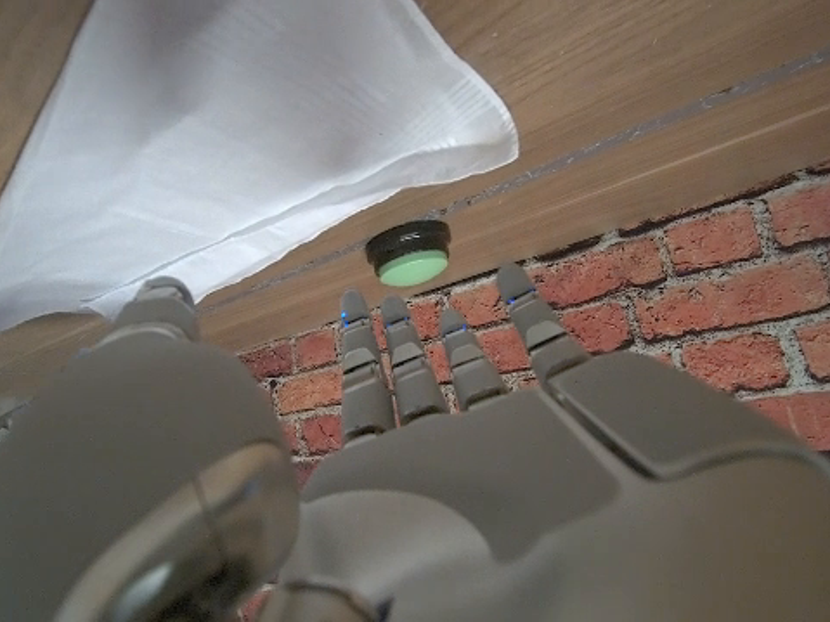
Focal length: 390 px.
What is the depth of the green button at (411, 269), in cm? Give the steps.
Physical size ≈ 6.7 cm
Edges: (380, 279), (446, 259)
Apparent size = √((446 − 380)² + (279 − 259)²) = 69 px
Distance = focal length × physical size / apparent size = 390 × 6.7 / 69 = 37.9 cm
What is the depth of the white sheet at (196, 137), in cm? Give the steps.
Physical size ≈ 24.3 cm
Edges: (10, 178), (477, 76)
Apparent size = √((477 − 10)² + (178 − 76)²) = 478 px
Distance = focal length × physical size / apparent size = 390 × 24.3 / 478 = 19.8 cm
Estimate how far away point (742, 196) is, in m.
0.467
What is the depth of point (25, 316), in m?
0.364
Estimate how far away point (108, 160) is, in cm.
19.9
